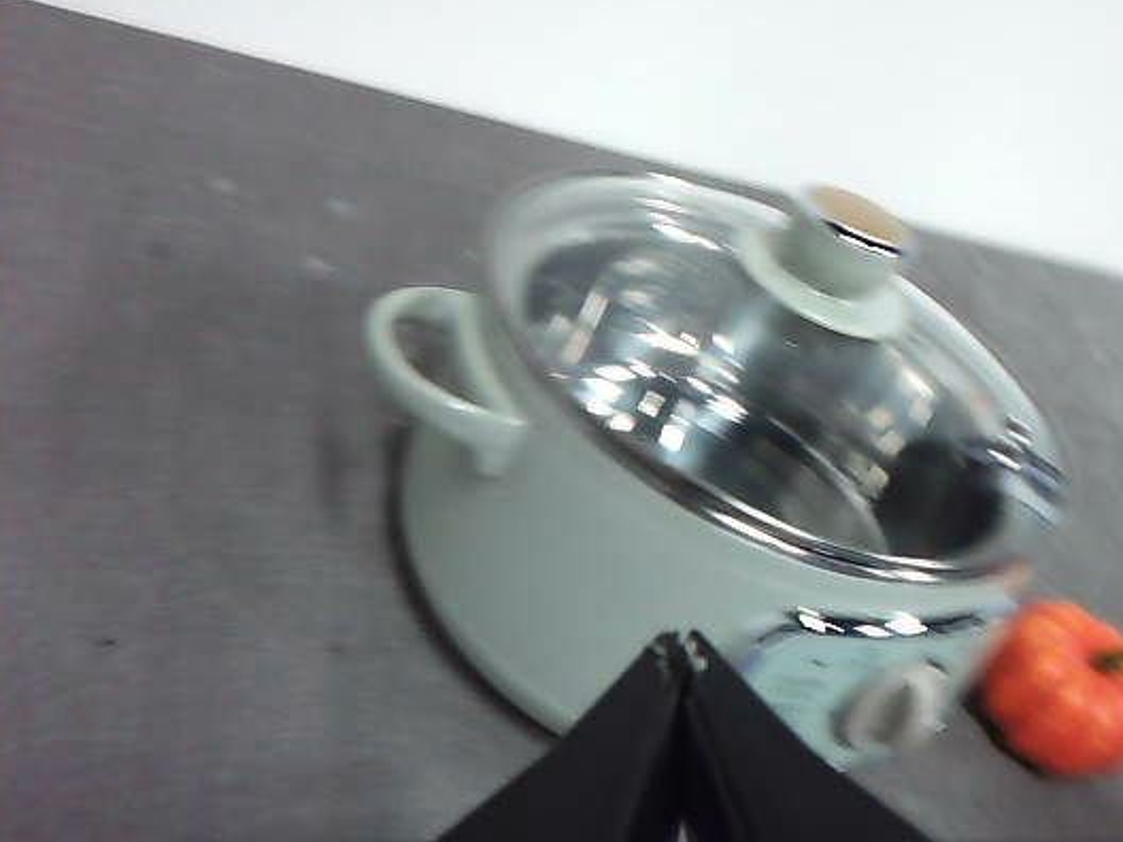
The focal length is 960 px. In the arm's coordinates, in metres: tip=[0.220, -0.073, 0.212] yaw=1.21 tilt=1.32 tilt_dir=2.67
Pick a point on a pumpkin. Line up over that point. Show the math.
Pumpkin: pixel (1070, 689)
Going straight down, the gripper lands: below the image
Offset right in the image ~ 0.248 m
Offset up in the image ~ 0.197 m
Image right, in the arm's axes = (cos(yaw), sin(yaw)) = (cos(1.21), sin(1.21)) = (0.353, 0.936)
Image up, in the arm's axes = (-sin(yaw), cos(yaw)) = (-0.936, 0.353)
Move = offset right * image right + offset up * image up = 0.248 * (0.353, 0.936) + 0.197 * (-0.936, 0.353) = (-0.097, 0.302) m
New position = tip + move = (0.220, -0.073) + (-0.097, 0.302) = (0.123, 0.229) m
Length of the move = sqrt((-0.097)**2 + 0.302**2) = 0.317 m
Lined up to begin with (within 0.02 m)? 0.317 >= 0.02, so no
